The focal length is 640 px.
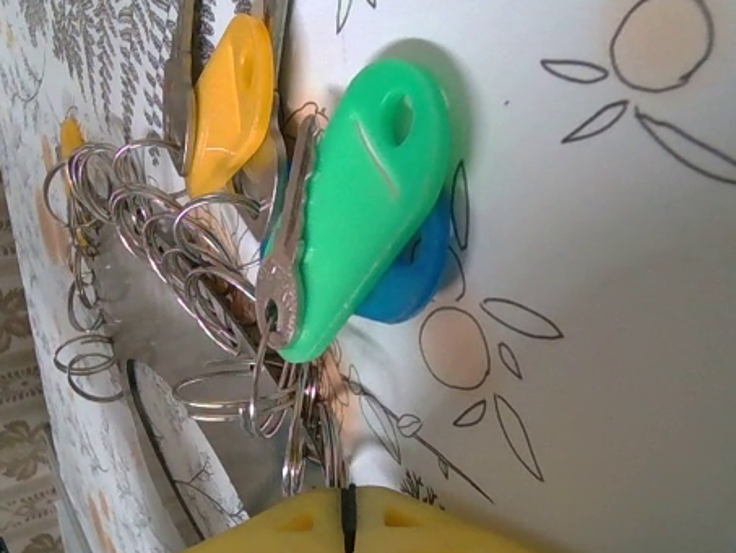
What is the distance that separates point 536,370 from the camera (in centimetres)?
7.0

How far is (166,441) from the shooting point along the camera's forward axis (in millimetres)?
207

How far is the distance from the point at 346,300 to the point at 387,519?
0.094ft

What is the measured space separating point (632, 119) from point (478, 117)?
1.8cm

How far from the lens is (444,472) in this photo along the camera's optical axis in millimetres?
88

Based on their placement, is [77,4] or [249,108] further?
[77,4]

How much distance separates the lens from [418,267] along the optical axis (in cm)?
8.0

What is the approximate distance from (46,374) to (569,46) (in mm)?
481

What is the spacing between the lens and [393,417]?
9.5cm

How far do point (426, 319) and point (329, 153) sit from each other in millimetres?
25

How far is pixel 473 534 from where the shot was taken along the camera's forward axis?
75mm

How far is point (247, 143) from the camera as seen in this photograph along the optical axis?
0.103m

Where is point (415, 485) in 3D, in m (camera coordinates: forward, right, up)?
(0.095, 0.007, -0.031)

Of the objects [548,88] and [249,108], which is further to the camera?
[249,108]

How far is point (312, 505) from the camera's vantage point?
0.270ft

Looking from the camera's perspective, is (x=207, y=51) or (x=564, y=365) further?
(x=207, y=51)

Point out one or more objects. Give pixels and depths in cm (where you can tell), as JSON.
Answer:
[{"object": "blue key", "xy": [418, 285], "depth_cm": 8.0}, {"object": "yellow key", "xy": [229, 98], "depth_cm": 10.4}, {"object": "keyring", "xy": [194, 249]}, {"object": "green key", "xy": [359, 199], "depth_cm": 8.0}]

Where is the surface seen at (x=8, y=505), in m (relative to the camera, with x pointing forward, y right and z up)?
(0.595, -0.349, -0.222)
